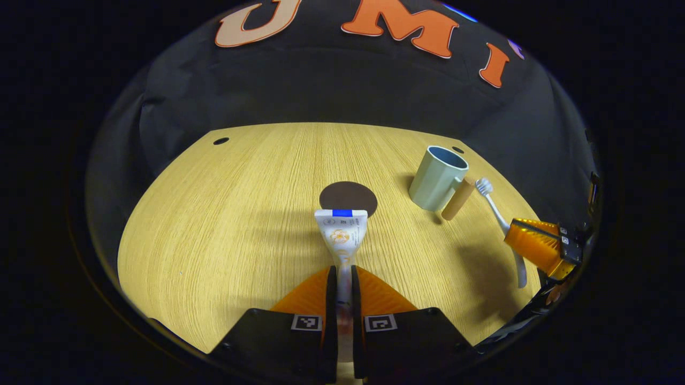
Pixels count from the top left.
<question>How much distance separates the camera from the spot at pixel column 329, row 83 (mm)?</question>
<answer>439 mm</answer>
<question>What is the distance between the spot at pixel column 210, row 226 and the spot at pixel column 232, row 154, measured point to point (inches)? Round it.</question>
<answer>9 in</answer>
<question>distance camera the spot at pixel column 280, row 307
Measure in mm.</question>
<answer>78 mm</answer>
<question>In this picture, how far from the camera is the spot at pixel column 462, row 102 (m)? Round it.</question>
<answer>0.48 m</answer>
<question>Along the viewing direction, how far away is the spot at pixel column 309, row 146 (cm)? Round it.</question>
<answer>40 cm</answer>
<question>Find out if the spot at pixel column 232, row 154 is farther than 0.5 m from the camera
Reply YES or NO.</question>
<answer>NO</answer>
